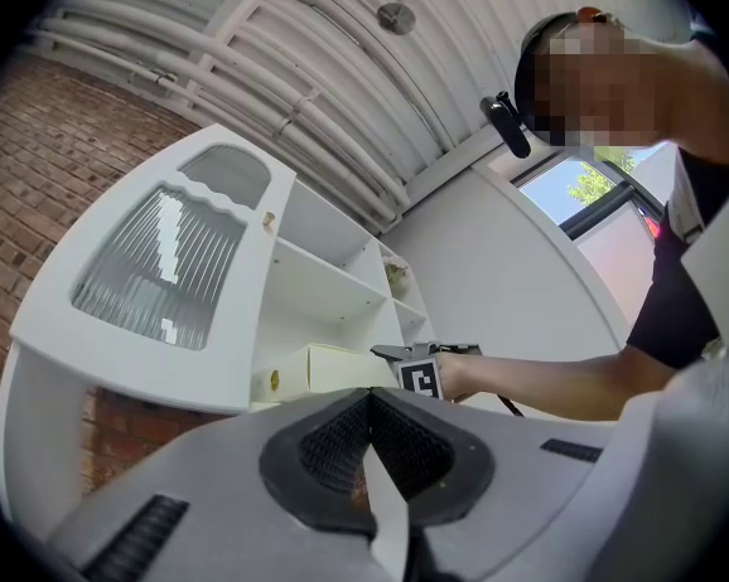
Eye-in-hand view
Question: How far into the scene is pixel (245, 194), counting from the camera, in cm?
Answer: Depth: 37.2 centimeters.

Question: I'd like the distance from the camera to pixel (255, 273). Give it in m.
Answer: I'd estimate 0.291 meters.

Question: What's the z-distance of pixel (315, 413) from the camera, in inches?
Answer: 2.9 inches or so.

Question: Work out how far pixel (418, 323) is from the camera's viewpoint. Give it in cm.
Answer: I'd estimate 86.7 centimeters.

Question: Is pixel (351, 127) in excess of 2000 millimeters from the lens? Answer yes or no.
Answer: No

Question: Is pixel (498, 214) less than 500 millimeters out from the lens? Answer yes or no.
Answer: No

